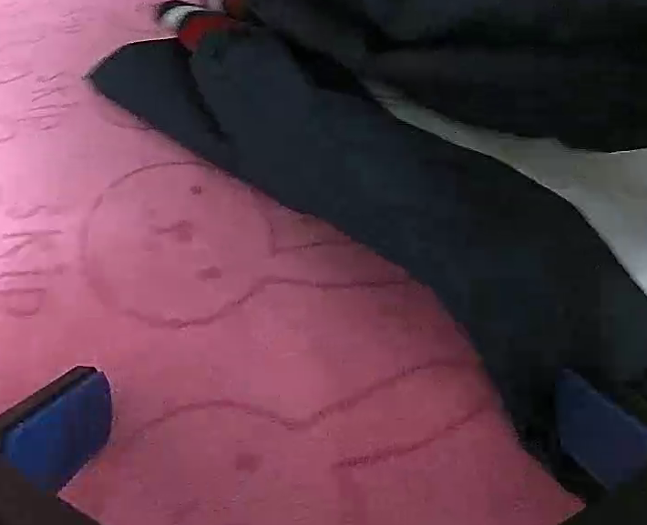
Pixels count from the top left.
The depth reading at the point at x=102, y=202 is 20.6 centimetres.
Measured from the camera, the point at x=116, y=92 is 24.9 centimetres away.
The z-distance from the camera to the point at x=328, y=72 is 20.6 centimetres.
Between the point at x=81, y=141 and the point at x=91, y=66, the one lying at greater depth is the point at x=91, y=66.
